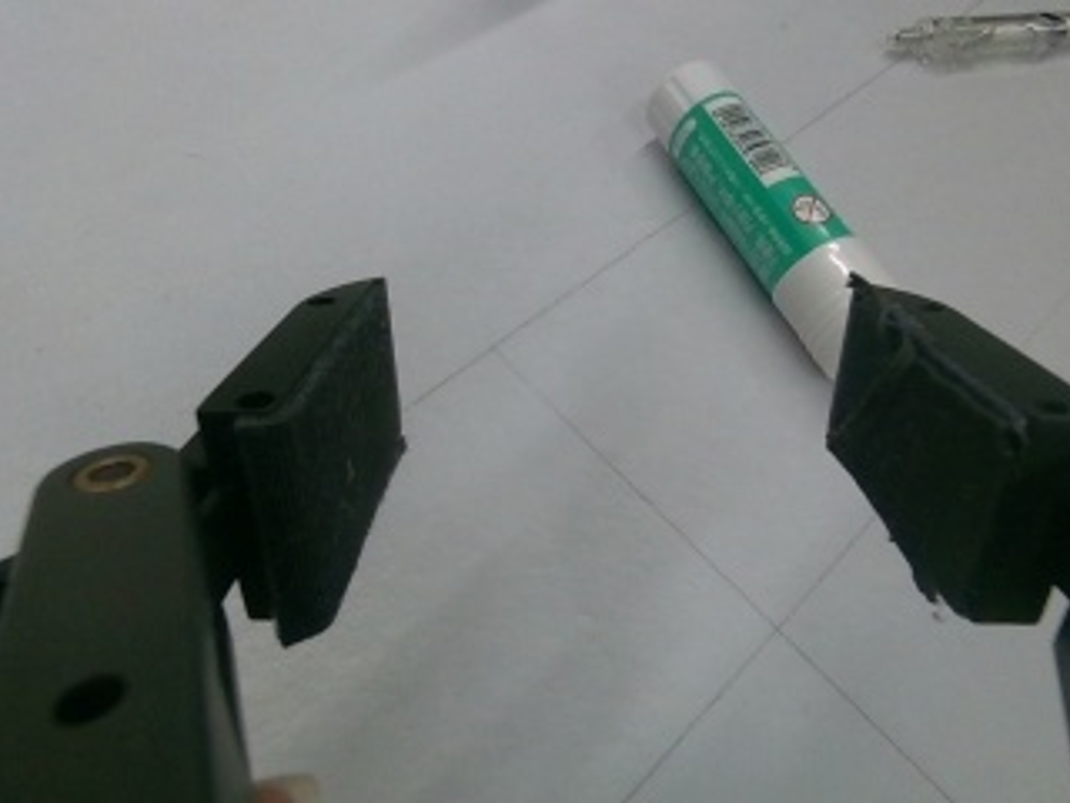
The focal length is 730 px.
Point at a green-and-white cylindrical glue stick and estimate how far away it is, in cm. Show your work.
Pixel: (800, 252)
Opposite edges: (733, 239), (808, 183)
Apparent size = sqrt((808 - 733)^2 + (239 - 183)^2) = 94 px
Real size ≈ 2.3 cm
Depth = focal length * real size / apparent size = 730 * 2.3 / 94 = 17.9 cm
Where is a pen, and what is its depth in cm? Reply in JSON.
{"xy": [951, 41], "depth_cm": 25.7}
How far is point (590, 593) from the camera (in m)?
0.15
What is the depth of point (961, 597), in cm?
8.6
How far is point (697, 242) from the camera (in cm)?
20.4
